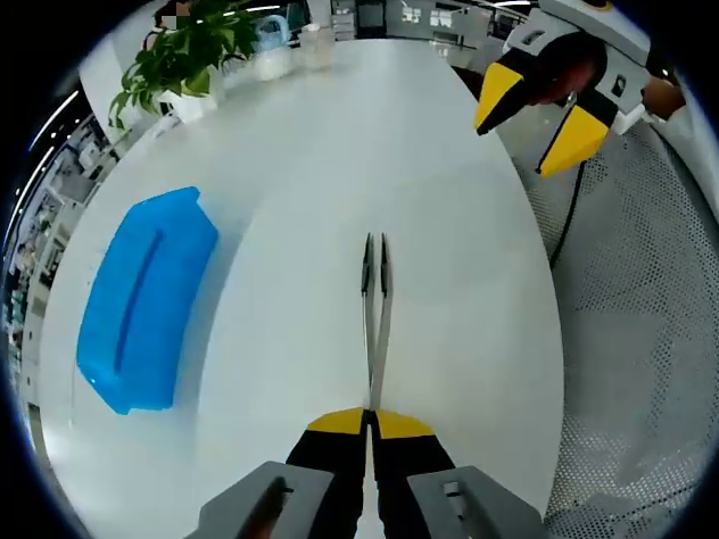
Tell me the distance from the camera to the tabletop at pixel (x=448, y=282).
0.162 metres
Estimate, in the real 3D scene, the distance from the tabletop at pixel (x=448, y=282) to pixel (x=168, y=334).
0.208 metres
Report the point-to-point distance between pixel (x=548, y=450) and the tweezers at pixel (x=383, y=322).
0.164 metres
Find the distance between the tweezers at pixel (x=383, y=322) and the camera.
0.152 metres
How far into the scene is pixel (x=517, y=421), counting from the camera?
0.111 metres
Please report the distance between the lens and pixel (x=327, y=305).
0.160 metres
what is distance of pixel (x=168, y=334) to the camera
0.129 metres
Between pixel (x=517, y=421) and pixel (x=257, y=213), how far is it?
0.271 metres
